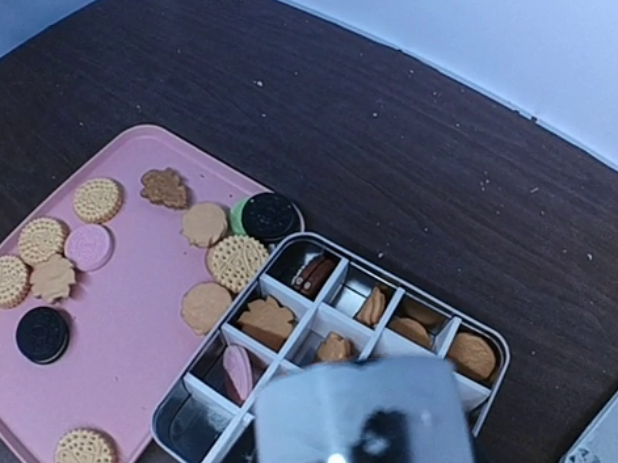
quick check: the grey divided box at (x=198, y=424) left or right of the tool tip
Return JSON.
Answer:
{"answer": "left"}
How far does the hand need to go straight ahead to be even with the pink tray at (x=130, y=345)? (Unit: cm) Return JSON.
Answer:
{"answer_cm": 16.4}
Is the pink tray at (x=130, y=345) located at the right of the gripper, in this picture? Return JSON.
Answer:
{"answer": false}
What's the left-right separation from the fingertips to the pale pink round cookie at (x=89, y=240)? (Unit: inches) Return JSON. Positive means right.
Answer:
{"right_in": -8.9}
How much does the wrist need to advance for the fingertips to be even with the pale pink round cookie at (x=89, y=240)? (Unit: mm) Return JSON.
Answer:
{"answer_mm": 232}
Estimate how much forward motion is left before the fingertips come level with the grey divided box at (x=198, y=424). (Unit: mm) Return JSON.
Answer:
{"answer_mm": 114}
